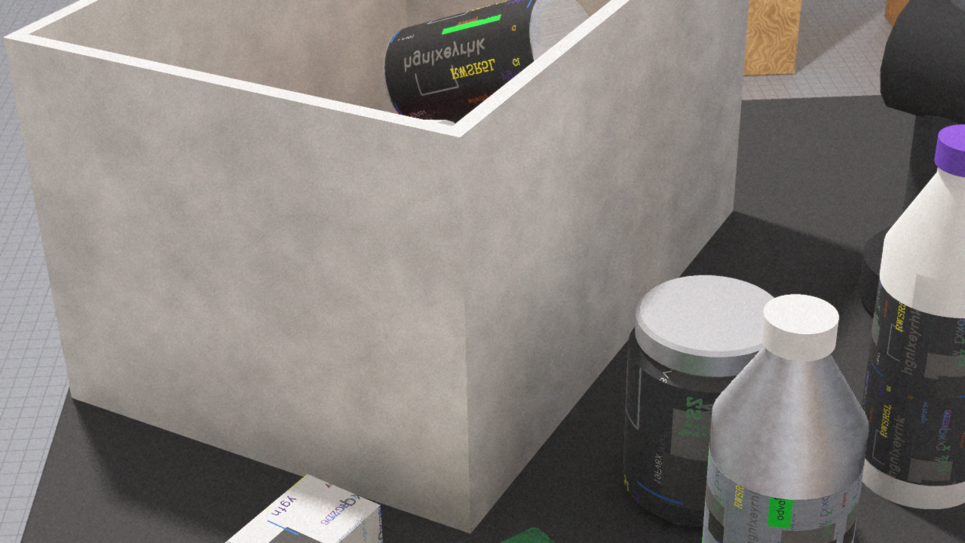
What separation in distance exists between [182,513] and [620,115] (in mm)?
311

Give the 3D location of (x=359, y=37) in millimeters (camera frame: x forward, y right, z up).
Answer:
(1046, -84, 161)

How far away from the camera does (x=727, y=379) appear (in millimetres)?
717

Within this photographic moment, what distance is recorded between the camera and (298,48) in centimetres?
98.2

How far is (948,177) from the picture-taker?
2.317ft

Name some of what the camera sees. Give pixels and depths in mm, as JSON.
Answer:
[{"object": "jar", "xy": [683, 385], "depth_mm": 719}, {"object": "can", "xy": [471, 55], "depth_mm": 899}]

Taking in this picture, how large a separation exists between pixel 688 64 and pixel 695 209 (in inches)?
4.47

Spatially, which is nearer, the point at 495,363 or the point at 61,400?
the point at 495,363

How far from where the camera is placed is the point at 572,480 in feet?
2.626

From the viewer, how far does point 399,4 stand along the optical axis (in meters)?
1.083

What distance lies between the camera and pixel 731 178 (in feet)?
3.380

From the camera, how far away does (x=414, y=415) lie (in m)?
0.745

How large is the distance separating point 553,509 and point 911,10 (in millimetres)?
347

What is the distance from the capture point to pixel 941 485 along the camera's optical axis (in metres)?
0.767

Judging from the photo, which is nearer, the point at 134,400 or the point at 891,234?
the point at 891,234

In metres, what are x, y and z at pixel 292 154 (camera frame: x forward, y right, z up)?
(0.703, -0.088, 0.054)

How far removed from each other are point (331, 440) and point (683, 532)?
0.185m

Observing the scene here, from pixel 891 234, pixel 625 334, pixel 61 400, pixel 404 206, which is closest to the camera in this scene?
pixel 404 206
